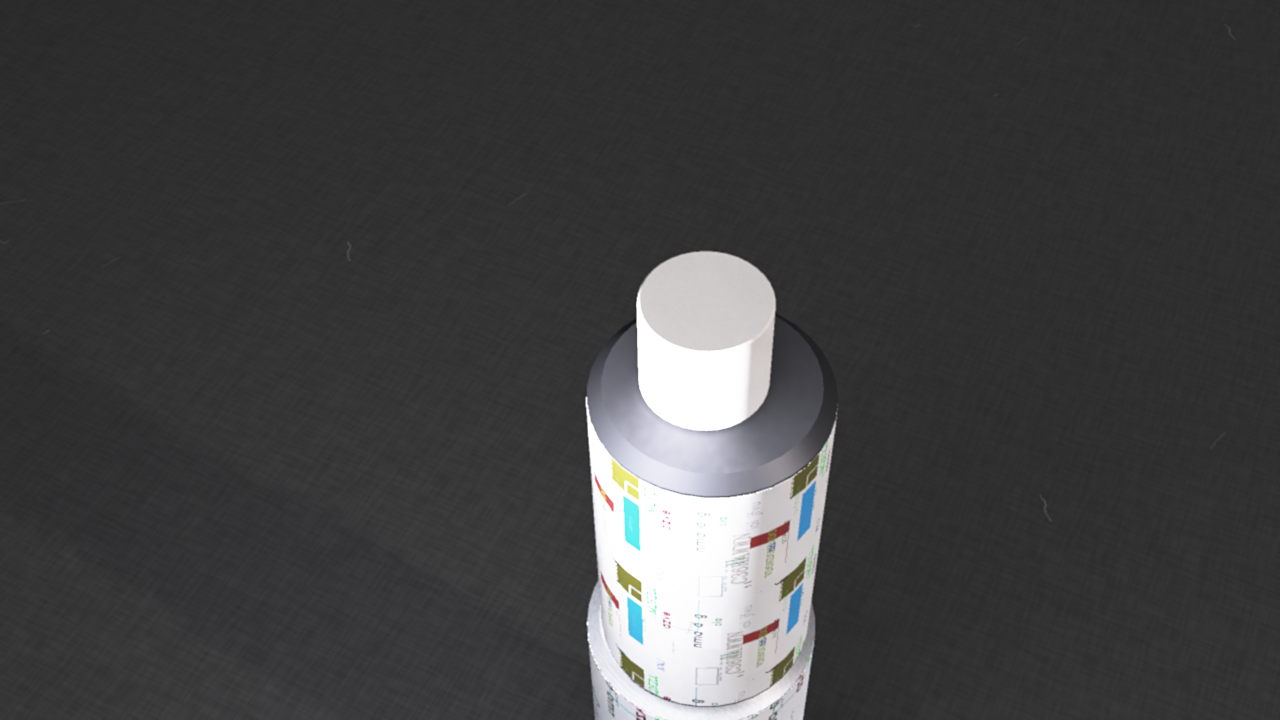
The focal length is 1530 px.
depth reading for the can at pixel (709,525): 39.2 centimeters.
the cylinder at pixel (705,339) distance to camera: 36.8 centimeters.
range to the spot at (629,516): 40.4 centimeters.
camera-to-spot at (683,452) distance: 38.6 centimeters.
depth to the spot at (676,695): 46.7 centimeters.
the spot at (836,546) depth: 72.2 centimeters.
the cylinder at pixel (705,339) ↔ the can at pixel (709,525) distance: 5.3 centimeters.
